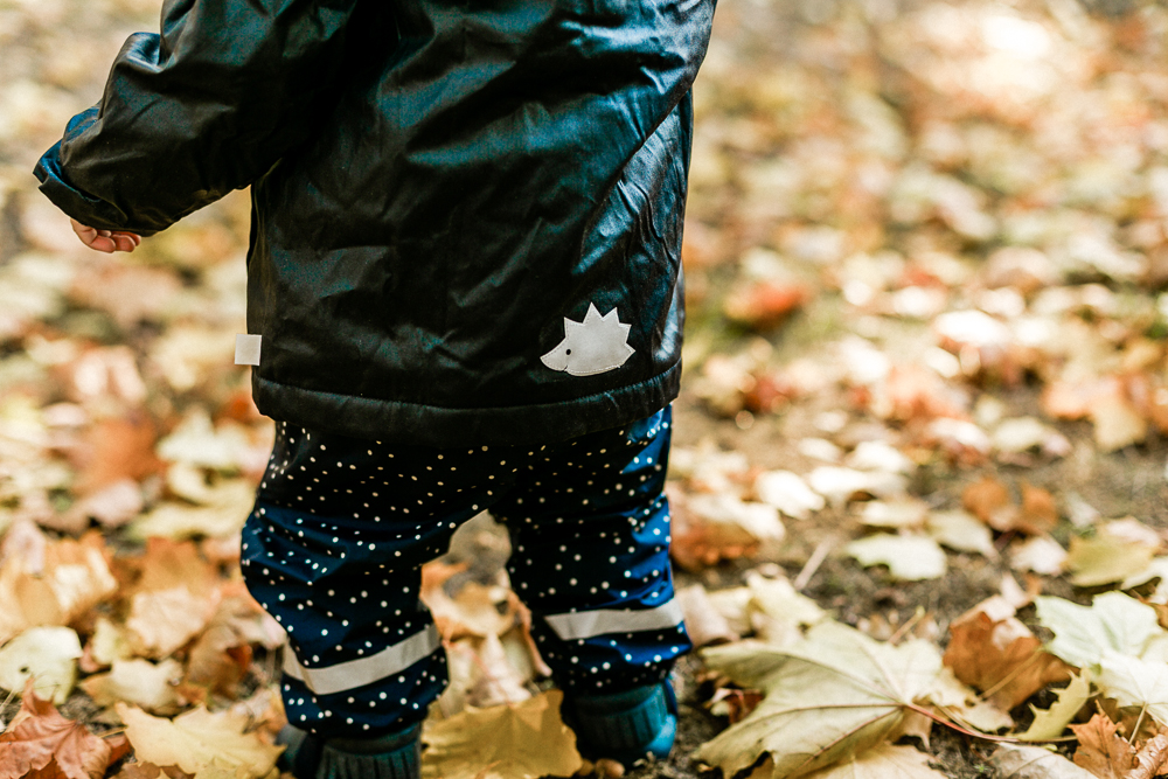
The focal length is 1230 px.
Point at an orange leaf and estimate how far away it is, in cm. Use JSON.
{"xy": [1000, 654], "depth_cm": 95.8}
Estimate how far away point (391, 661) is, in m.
0.875
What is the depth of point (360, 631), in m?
0.863
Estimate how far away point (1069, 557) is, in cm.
109.9
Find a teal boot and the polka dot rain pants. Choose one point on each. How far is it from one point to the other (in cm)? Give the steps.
Teal boot: at (625, 723), depth ≈ 93.2 cm
Polka dot rain pants: at (410, 516), depth ≈ 84.7 cm
Offset in the image plane ≈ 22.4 cm
Depth offset = 93.2 − 84.7 = 8.5 cm
Total distance = √(offset in the image plane² + depth offset²) = √(22.4² + 8.5²) = 24.0 cm
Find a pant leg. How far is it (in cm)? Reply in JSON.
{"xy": [360, 571], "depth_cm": 84.4}
